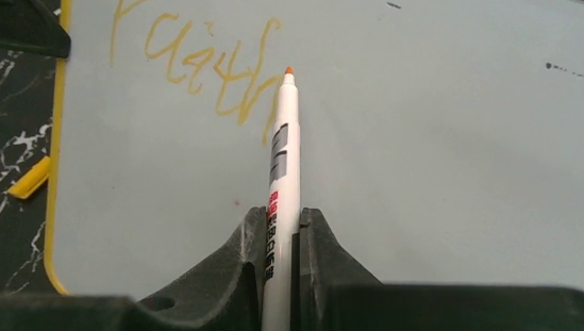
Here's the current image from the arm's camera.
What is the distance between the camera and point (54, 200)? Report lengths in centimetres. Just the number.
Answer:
29.9
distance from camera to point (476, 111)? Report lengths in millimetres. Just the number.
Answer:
173
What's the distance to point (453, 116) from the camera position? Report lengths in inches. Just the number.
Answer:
7.0
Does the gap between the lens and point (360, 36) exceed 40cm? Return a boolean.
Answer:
false
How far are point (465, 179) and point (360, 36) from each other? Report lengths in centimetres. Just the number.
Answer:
7.1
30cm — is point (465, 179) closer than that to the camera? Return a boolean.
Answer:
true
